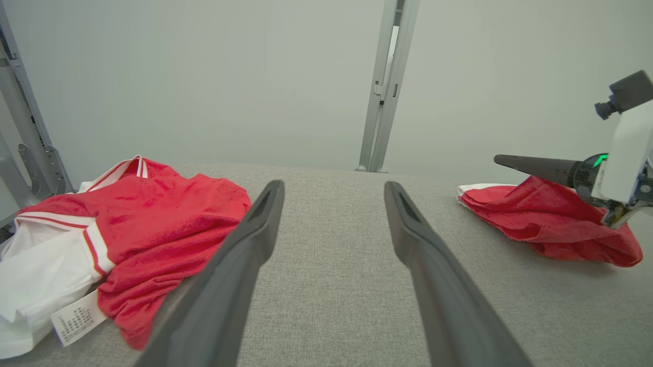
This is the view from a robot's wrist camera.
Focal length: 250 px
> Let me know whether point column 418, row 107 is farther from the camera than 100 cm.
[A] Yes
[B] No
B
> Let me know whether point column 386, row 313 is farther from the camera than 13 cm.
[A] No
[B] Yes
B
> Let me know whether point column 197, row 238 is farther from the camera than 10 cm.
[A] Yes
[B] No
A
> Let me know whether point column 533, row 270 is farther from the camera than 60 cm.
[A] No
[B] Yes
A
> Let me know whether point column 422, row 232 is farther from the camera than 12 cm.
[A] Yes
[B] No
B
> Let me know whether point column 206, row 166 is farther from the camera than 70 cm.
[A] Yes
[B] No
B
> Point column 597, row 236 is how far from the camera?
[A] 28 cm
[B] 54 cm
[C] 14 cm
A
